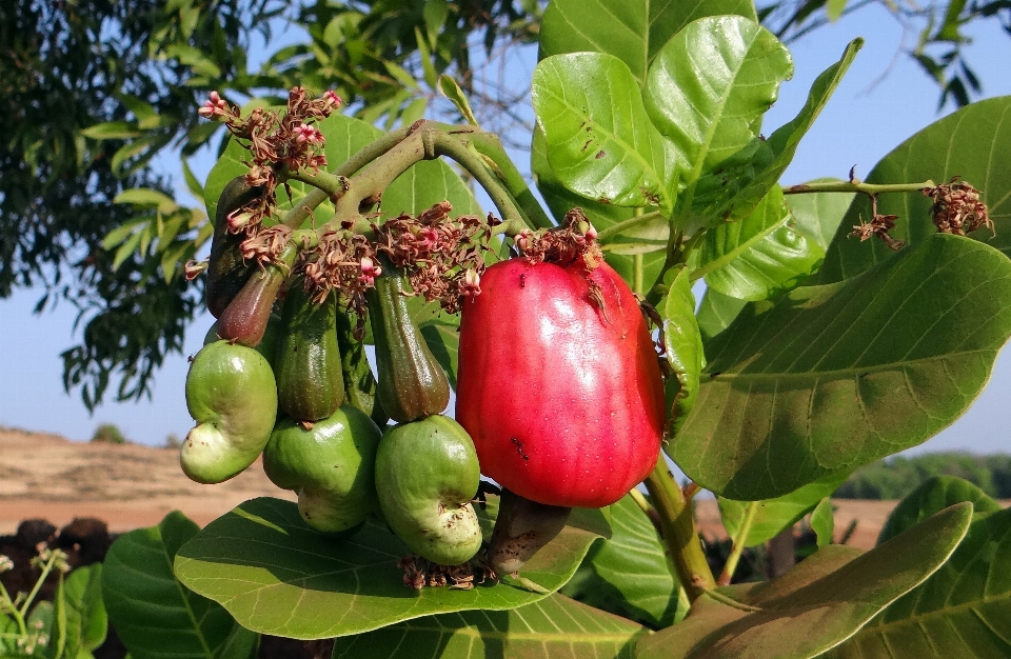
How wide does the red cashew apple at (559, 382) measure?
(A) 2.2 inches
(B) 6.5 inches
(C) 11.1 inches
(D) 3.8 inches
A
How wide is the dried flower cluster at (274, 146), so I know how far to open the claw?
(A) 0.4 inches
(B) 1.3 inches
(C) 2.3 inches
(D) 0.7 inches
B
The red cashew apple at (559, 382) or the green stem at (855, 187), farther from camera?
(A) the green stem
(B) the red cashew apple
A
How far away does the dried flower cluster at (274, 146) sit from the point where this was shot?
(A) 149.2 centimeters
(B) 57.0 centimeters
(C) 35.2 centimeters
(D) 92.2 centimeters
C
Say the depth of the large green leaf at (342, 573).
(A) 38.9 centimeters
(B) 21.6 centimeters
A
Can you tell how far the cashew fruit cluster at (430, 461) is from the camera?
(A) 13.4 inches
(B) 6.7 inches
A
